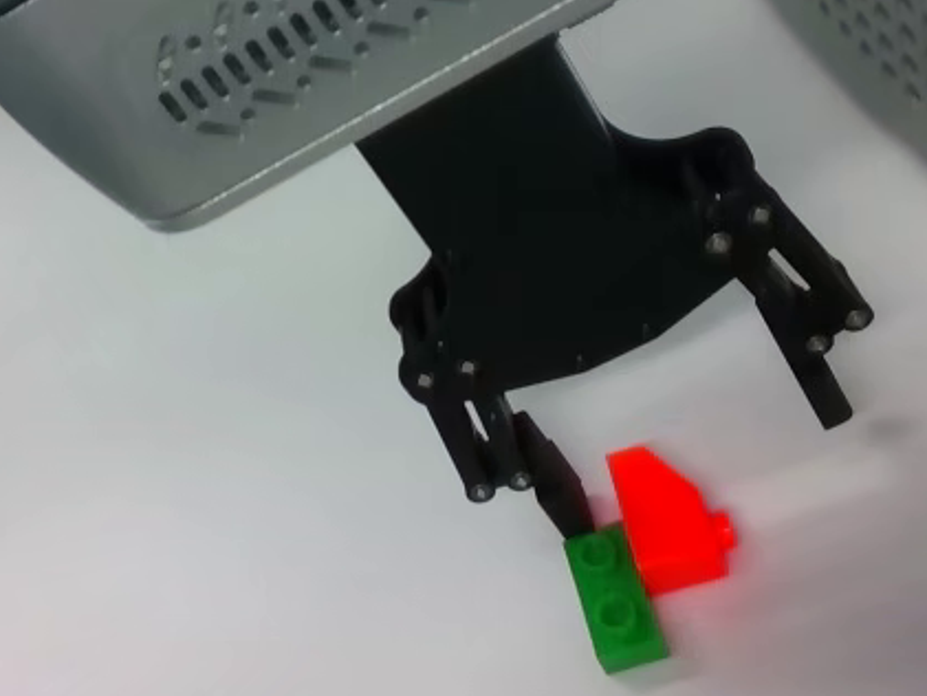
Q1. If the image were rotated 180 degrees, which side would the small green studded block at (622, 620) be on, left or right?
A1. left

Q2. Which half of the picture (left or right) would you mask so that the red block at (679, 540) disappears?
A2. right

